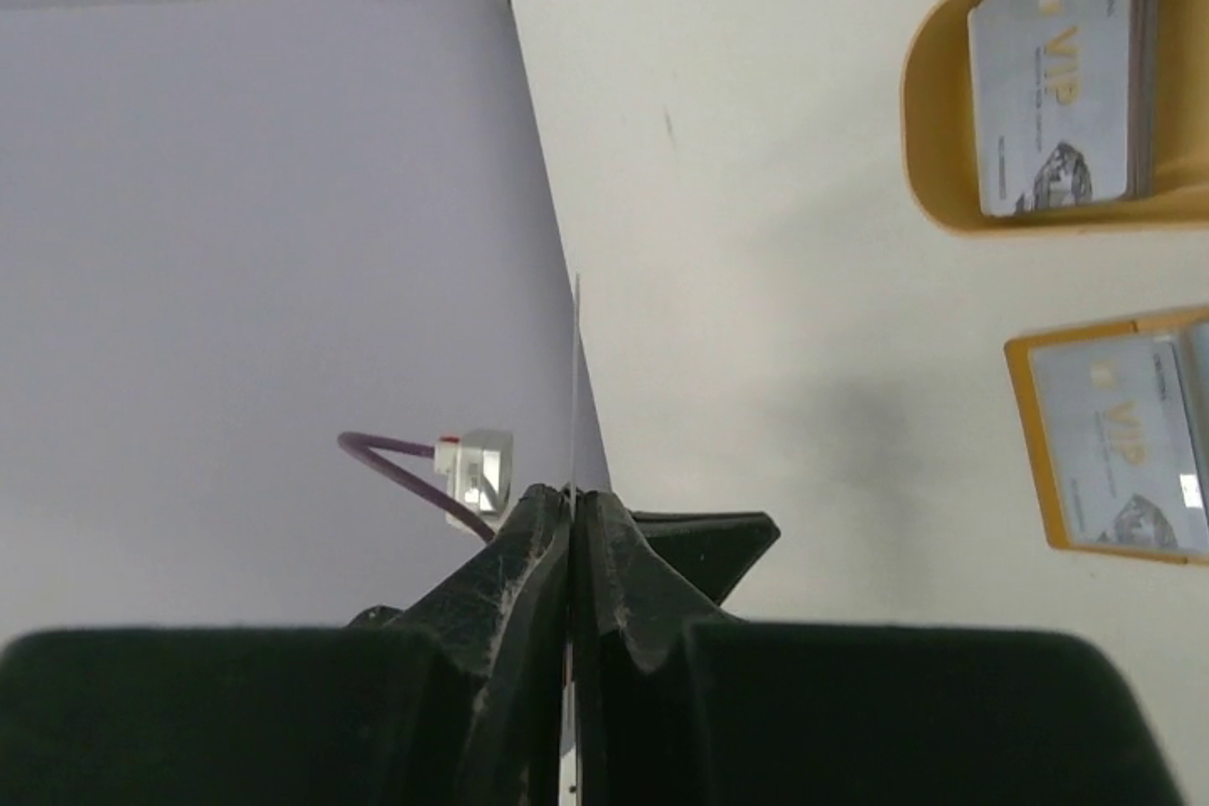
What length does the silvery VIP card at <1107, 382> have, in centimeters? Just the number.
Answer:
8.9
